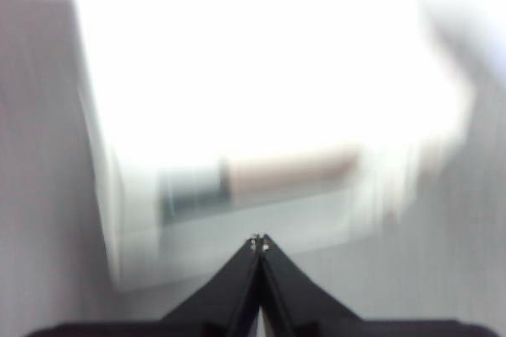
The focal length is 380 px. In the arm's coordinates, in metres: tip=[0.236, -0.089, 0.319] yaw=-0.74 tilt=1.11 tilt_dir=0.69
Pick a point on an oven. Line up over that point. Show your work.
Oven: at (261, 119)
Going straight down, the gripper lands: below the picture
Offset right in the picture ≈ 0.026 m
Offset up in the picture ≈ 0.181 m
Picture right, in the arm's axes = (cos(yaw), sin(yaw)) = (cos(-0.74), sin(-0.74)) = (0.738, -0.674)
Picture up, in the arm's axes = (-sin(yaw), cos(yaw)) = (0.674, 0.738)
Move = offset right · picture right + offset up · picture up = 0.026 · (0.738, -0.674) + 0.181 · (0.674, 0.738) = (0.141, 0.116) m
Target = tip + move = (0.236, -0.089) + (0.141, 0.116) = (0.377, 0.027) m
Length of the move = √(0.141² + 0.116²) = 0.183 m
Already lined up (within 0.02 m)? 0.183 ≥ 0.02, so no
